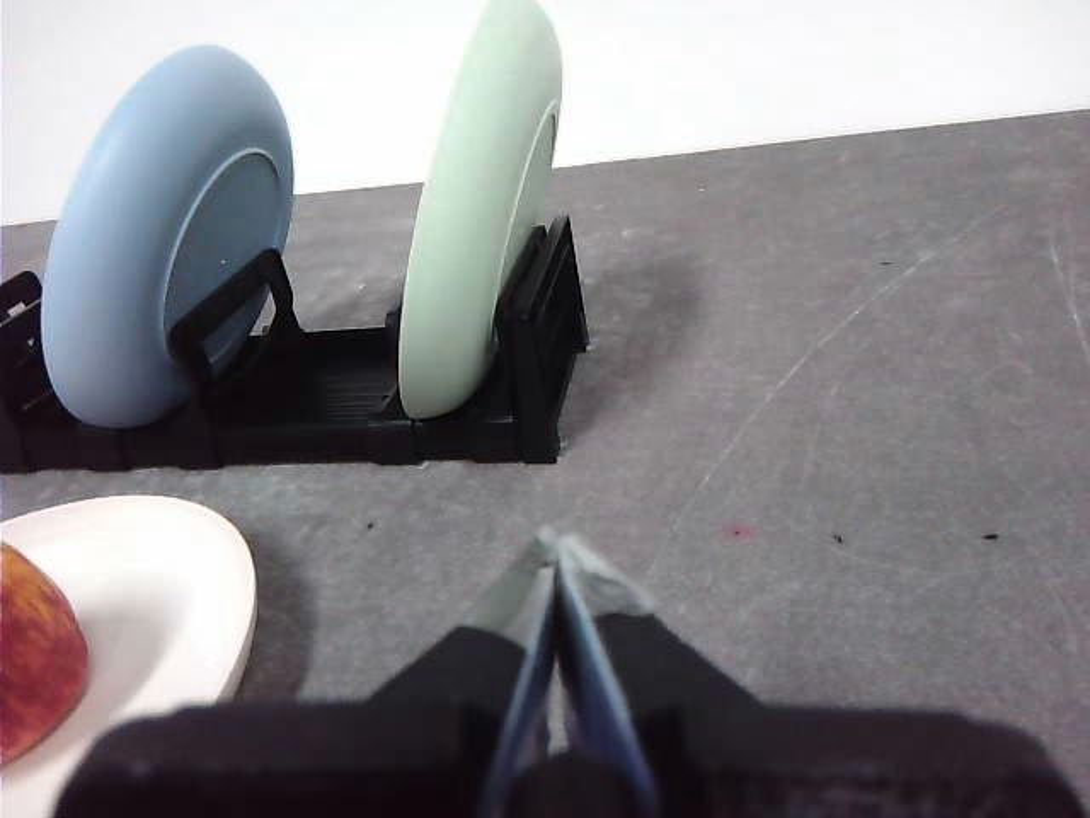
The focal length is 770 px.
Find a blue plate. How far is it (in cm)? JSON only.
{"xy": [179, 195], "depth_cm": 32.9}
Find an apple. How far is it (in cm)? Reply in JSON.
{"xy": [43, 646], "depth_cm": 25.5}
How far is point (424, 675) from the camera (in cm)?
8.4
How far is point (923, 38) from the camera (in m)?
0.663
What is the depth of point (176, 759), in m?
0.052
